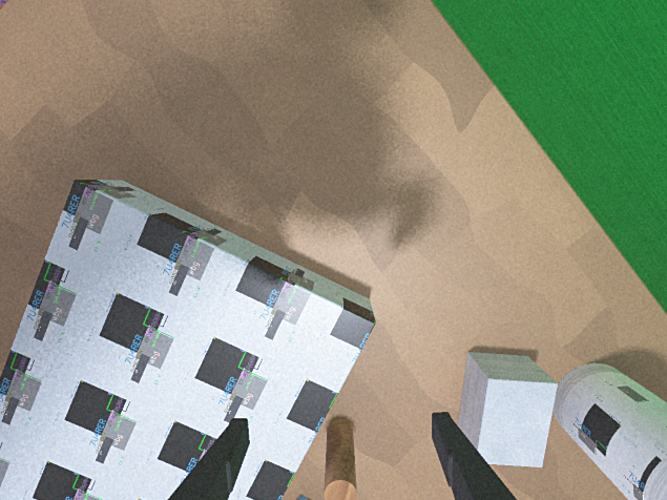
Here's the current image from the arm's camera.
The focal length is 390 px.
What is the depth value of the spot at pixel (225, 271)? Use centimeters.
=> 24.9cm
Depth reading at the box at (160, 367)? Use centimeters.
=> 26.1cm
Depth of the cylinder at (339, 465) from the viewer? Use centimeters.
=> 27.1cm
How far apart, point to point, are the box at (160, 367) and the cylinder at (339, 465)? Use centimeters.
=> 14.2cm
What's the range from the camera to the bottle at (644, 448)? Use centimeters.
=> 23.1cm
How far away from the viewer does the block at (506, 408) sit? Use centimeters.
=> 27.3cm
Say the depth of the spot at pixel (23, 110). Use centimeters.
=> 28.8cm
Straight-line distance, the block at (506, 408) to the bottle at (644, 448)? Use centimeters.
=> 7.8cm
